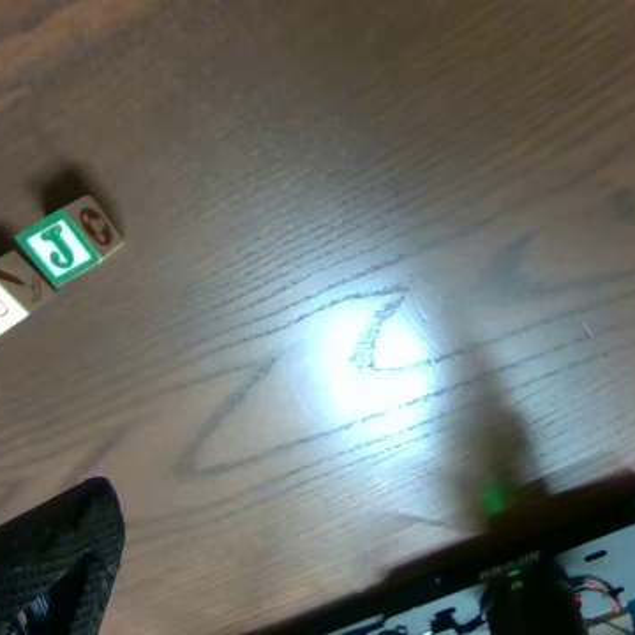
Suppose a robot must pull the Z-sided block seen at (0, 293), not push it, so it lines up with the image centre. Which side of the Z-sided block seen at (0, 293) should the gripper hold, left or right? right
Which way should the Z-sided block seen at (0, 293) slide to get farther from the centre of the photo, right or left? left
